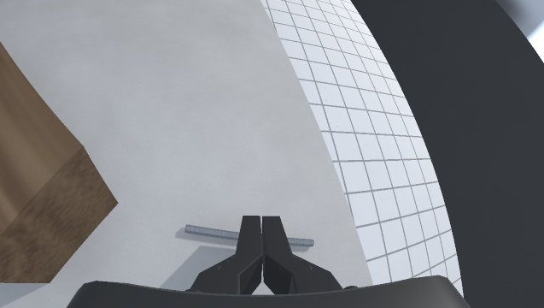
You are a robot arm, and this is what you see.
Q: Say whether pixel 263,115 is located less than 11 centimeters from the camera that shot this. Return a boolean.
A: false
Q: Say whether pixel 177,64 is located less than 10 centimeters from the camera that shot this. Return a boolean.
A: false
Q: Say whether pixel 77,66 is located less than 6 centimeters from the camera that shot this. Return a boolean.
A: false
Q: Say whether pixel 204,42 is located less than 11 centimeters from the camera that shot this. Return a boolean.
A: false
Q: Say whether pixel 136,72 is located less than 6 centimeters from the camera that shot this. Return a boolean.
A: false
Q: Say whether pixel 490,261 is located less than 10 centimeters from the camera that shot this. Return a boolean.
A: false
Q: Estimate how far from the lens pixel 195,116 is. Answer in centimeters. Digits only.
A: 13.6
